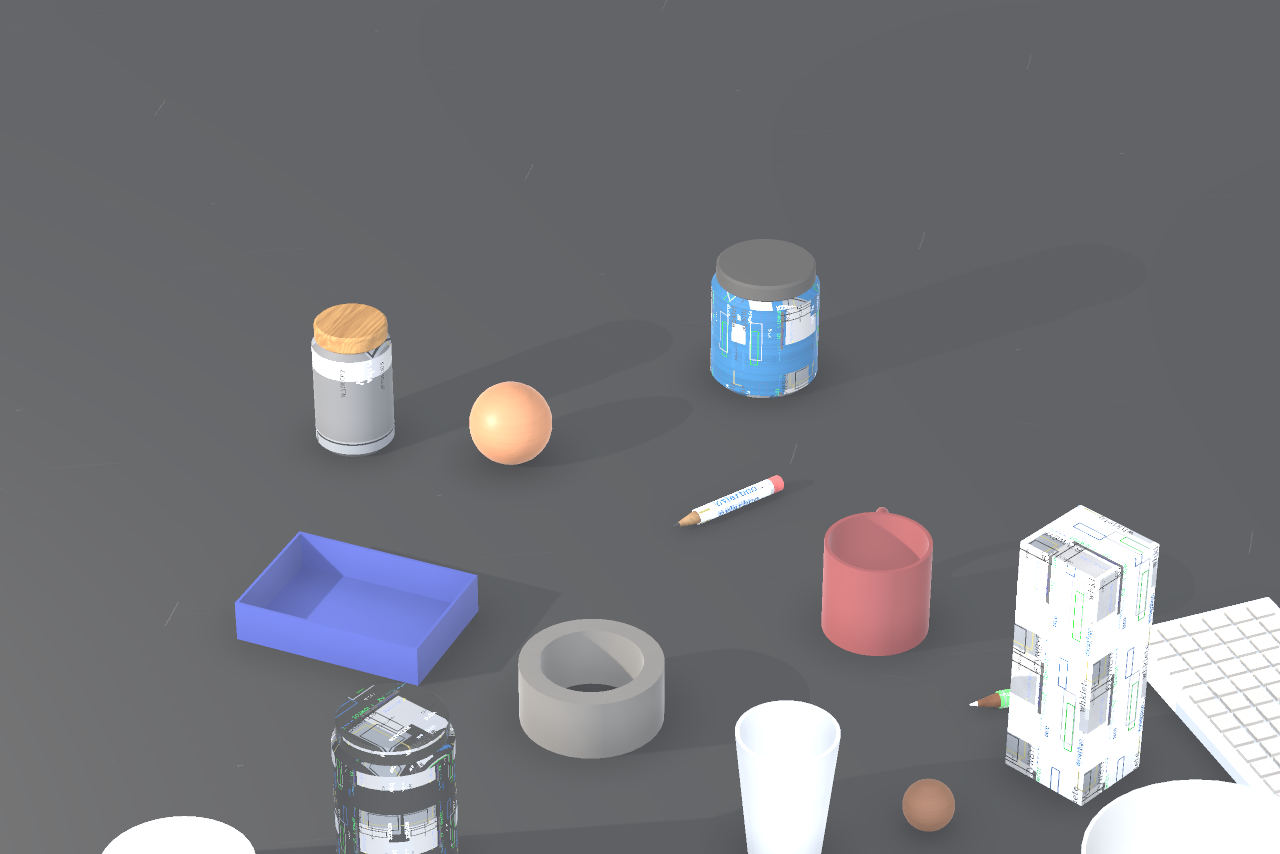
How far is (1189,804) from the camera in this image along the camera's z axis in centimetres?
250.3

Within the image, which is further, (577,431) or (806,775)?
(577,431)

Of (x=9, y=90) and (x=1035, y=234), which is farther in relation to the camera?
(x=9, y=90)

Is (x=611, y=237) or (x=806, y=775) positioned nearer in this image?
(x=806, y=775)

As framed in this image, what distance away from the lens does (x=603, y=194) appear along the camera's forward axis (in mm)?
3382

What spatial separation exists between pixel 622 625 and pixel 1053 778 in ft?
1.101

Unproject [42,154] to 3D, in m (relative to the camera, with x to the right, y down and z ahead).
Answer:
(-0.553, -0.252, 3.445)

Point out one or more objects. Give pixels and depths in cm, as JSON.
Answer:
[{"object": "box", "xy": [1081, 653], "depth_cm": 256.2}, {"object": "mug", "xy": [876, 583], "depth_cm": 274.3}]

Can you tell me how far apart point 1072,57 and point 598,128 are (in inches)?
19.02

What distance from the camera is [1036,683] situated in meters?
2.608

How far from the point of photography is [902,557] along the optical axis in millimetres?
2816

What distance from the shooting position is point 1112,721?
8.560 ft

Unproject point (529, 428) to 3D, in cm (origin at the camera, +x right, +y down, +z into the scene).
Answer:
(-8.8, 0.1, 296.0)

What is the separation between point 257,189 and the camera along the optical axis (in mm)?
3389

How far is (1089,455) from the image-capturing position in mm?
3013

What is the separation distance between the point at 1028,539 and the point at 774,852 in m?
0.277

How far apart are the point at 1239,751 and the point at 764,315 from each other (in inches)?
23.54

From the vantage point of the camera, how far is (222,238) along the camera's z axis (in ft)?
10.867
